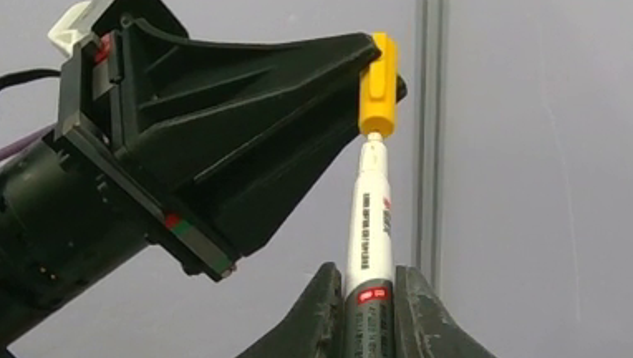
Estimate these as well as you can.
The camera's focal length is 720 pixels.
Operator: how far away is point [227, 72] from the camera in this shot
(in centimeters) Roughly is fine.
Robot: About 26 cm.
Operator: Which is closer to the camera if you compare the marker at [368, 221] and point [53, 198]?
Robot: Pretty sure it's the marker at [368, 221].
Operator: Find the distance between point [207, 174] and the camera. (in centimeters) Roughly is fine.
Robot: The depth is 24 cm.
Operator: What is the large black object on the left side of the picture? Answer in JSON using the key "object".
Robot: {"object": "robot arm with a gripper"}
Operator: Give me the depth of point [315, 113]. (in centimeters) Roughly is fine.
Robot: It's 24 cm away.
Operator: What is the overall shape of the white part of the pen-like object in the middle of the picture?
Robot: Long, narrow cylinder tapering at the top
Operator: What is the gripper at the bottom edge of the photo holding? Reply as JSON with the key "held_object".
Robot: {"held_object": "marker"}
